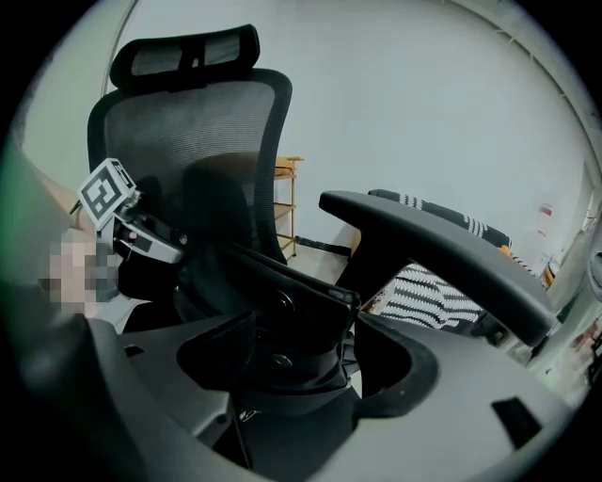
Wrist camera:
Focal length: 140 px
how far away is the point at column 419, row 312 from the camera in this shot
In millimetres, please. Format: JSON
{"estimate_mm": 517}
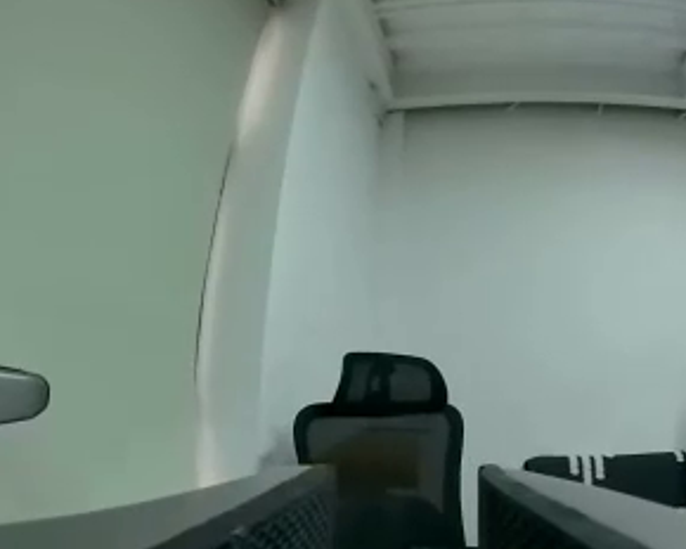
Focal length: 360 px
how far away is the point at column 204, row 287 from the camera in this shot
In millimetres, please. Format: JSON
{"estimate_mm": 1148}
